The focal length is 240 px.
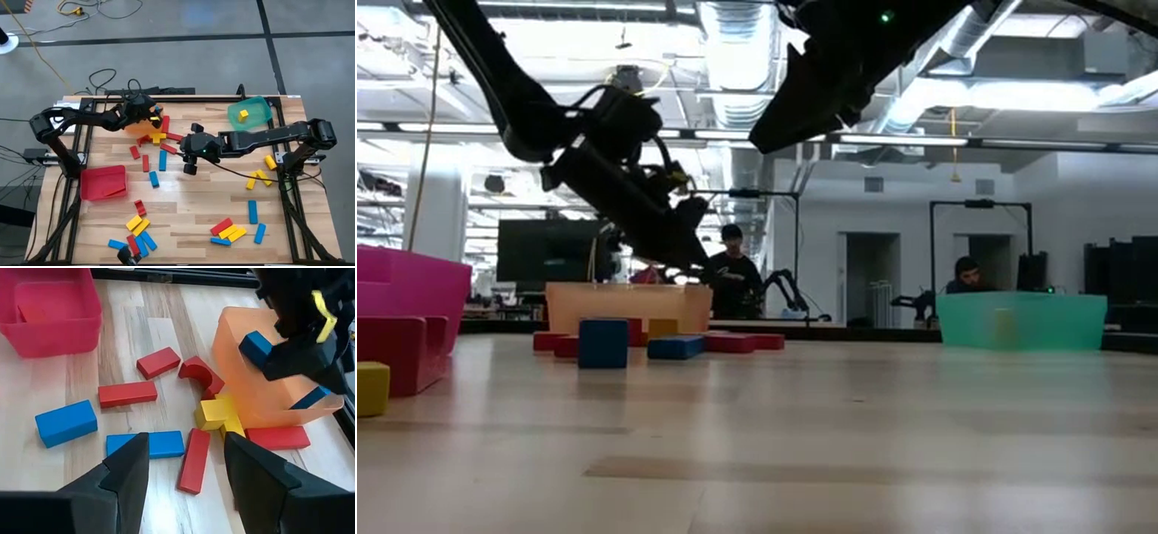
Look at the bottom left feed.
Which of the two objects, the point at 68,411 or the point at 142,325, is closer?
the point at 68,411

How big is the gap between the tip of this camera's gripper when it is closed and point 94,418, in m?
0.18

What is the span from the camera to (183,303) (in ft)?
1.51

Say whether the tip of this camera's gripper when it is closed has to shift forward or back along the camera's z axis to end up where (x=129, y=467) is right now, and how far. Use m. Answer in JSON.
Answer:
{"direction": "back", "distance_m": 0.038}

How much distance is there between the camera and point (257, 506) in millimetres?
75

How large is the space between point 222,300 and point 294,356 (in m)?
0.33

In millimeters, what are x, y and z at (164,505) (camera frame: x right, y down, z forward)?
(-15, 115, 262)

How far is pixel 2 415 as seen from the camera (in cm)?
26.8

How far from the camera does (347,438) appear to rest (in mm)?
377

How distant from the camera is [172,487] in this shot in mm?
274

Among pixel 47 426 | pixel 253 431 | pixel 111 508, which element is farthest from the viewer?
pixel 253 431

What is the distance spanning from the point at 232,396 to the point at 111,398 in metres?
0.17

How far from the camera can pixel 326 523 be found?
0.158 ft

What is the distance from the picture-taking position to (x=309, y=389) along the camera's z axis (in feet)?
1.27

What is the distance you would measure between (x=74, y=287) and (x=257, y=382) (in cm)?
35.6

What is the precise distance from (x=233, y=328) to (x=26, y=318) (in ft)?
1.05

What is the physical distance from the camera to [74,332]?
30.3 centimetres

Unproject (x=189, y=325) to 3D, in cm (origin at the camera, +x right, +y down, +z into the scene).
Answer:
(2.1, -13.5, 43.0)

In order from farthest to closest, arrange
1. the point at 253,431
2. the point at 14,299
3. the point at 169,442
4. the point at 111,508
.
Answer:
the point at 14,299
the point at 253,431
the point at 169,442
the point at 111,508

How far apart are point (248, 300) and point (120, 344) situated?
0.31 m

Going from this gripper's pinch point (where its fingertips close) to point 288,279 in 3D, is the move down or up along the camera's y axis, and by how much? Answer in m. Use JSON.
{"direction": "up", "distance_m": 0.132}

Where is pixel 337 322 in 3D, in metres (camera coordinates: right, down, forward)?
(0.167, -0.082, 0.259)

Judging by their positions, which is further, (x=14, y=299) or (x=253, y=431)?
(x=14, y=299)

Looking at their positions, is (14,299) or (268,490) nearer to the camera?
(268,490)

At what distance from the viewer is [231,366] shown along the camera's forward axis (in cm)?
34.7

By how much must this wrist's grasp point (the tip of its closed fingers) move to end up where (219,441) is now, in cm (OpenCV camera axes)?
(5.1, 3.4, 21.2)

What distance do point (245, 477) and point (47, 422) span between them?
9.16 inches
